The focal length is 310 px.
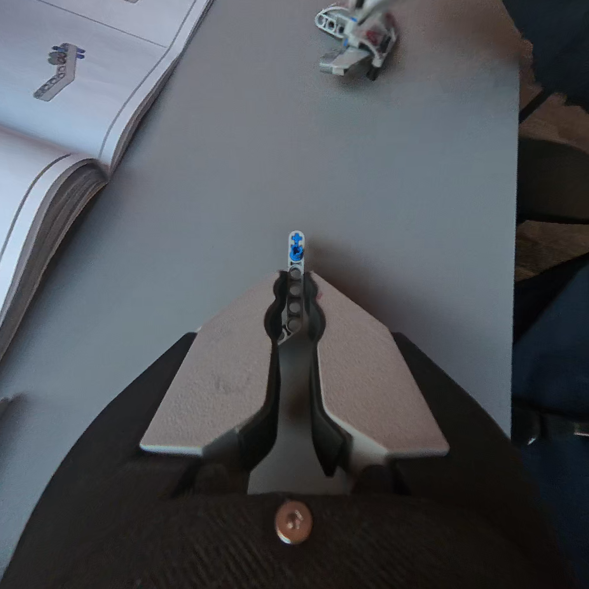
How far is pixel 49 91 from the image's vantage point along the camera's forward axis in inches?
6.41

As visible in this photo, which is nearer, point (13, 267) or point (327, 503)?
point (327, 503)

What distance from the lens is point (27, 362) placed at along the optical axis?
0.431ft

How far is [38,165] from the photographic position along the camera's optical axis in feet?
0.426

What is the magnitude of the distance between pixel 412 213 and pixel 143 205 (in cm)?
15.4

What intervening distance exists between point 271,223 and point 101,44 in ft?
0.470

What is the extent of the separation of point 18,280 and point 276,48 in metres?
0.207

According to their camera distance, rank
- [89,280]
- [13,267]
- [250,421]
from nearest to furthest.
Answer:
[250,421]
[13,267]
[89,280]

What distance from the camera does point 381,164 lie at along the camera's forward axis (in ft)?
0.662

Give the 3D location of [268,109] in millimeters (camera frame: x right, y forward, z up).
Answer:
(-16, 198, 114)

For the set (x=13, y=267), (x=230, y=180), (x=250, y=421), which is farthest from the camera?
(x=230, y=180)

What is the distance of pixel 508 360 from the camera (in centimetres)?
17.5

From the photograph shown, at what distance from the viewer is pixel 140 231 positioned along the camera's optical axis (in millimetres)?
158

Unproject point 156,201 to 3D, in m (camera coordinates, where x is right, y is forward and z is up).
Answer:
(-0.072, 0.165, 0.048)

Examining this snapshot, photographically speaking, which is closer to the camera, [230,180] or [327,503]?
[327,503]

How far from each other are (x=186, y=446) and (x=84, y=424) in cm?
9.3

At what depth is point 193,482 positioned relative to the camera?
0.063 m

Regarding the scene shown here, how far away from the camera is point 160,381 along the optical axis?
3.11 inches

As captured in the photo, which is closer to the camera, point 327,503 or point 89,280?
point 327,503

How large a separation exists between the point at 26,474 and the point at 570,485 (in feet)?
0.946

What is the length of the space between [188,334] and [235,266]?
72 millimetres

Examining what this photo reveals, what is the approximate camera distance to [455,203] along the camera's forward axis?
20.3 cm

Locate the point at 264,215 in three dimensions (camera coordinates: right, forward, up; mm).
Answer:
(-17, 174, 43)
